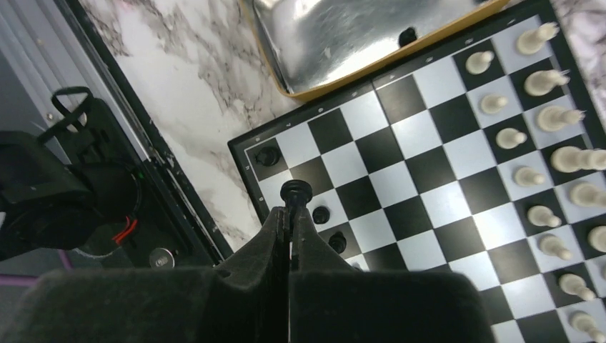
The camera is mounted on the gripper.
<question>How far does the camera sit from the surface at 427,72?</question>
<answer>24.9 centimetres</answer>
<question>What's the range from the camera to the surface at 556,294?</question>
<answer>24.5 centimetres</answer>
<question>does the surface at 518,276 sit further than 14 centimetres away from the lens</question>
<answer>yes</answer>
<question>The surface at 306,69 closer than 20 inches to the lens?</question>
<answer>yes</answer>
